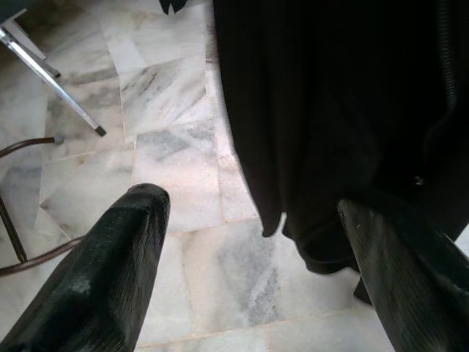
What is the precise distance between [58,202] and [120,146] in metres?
0.240

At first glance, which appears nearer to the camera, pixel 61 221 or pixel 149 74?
pixel 61 221

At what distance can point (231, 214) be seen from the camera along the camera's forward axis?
0.760 meters

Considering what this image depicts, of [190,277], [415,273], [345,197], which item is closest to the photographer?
[415,273]

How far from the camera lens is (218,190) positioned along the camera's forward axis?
79.4 centimetres

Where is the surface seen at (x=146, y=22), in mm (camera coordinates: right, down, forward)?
(-363, -610, 1163)

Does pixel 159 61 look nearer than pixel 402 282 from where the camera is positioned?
No

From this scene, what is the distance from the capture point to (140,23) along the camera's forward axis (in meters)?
1.167

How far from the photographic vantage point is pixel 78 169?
0.899 meters

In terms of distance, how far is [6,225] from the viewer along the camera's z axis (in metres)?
0.722

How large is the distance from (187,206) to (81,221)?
0.308 metres

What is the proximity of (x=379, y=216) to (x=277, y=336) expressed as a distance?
63.6 centimetres

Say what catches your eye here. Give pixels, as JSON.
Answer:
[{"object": "cloth", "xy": [329, 110]}]

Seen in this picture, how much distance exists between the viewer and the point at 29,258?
31.40 inches

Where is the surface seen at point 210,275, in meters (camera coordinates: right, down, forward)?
(-0.066, 0.235, 0.703)

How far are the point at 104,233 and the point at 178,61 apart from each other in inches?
41.88

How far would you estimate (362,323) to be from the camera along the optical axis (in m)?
0.601

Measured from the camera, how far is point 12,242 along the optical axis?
0.698 metres
